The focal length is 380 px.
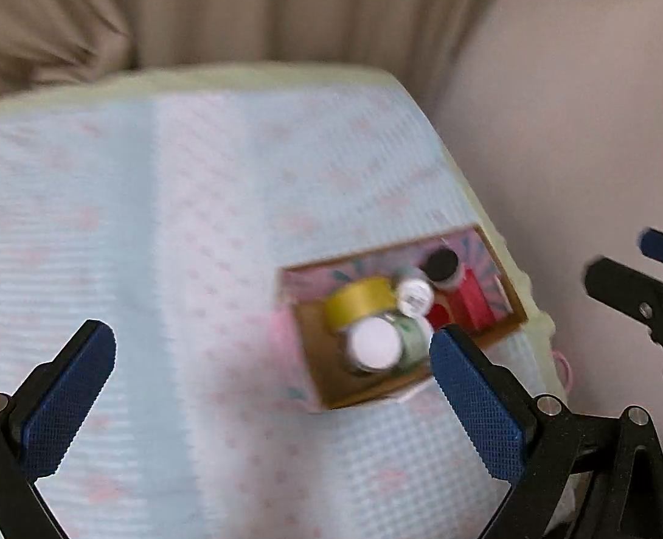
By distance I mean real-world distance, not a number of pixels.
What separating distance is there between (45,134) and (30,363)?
44.1 centimetres

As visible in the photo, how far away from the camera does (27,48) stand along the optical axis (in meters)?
0.503

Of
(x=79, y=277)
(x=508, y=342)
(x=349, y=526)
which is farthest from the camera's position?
(x=508, y=342)

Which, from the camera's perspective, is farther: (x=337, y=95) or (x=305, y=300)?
(x=337, y=95)

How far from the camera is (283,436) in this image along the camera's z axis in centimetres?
43.2

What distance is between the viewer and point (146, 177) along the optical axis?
548mm

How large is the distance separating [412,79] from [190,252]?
0.821 metres

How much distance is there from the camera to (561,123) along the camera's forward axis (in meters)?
0.649

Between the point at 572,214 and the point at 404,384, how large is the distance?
0.561m

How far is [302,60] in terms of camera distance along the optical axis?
87.7cm

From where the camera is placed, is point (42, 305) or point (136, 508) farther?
point (42, 305)

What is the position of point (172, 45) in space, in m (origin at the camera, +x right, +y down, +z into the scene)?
(-0.350, -0.506, 0.684)

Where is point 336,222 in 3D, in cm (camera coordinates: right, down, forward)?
(0.9, -7.5, 59.9)

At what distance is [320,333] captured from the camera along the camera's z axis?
50.3 centimetres

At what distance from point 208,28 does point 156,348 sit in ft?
2.313

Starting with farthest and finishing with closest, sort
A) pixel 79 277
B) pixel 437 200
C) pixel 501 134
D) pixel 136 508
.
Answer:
pixel 501 134
pixel 437 200
pixel 79 277
pixel 136 508

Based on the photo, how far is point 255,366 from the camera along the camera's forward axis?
46.7cm

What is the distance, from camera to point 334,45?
86.6cm

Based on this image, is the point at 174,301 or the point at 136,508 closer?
the point at 136,508

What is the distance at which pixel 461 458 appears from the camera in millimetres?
462

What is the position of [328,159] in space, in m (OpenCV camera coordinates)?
(-0.003, -0.199, 0.661)

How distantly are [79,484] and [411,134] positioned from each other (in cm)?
83.9

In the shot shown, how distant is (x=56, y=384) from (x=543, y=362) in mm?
694
